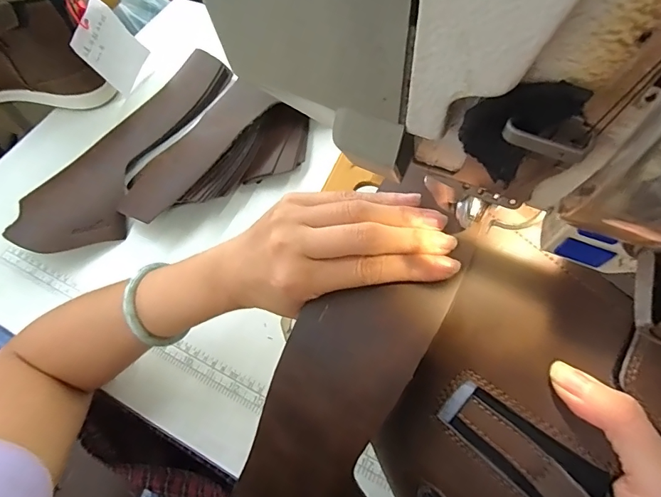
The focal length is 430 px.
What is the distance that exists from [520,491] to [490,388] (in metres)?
0.05

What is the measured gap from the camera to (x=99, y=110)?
0.54 m

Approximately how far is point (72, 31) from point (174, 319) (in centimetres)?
37.7

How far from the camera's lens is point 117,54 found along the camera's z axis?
1.684ft

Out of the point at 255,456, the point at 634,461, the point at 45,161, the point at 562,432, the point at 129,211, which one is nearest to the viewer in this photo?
the point at 634,461

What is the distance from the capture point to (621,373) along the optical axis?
0.21m

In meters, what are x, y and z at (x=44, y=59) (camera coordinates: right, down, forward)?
(-0.332, -0.219, 0.450)

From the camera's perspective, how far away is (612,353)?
0.714 feet

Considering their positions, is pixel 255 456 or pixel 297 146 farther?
pixel 297 146

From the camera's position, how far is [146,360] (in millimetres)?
396

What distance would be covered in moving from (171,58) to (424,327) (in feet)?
1.81

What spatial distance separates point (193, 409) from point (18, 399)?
0.430 feet

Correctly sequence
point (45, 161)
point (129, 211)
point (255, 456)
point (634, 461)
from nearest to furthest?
point (634, 461)
point (255, 456)
point (129, 211)
point (45, 161)

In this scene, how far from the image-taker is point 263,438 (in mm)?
288

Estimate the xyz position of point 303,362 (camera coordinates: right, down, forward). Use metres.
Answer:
(-0.016, 0.063, 0.249)

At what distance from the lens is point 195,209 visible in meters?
0.45

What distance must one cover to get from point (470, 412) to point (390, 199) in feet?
0.39

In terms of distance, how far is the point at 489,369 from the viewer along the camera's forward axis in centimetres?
23.1

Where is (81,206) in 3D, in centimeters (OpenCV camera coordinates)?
(-27.2, -4.6, 44.5)

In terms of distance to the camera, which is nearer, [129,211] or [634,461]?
[634,461]

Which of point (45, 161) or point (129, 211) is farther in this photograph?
point (45, 161)

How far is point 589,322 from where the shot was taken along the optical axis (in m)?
0.22
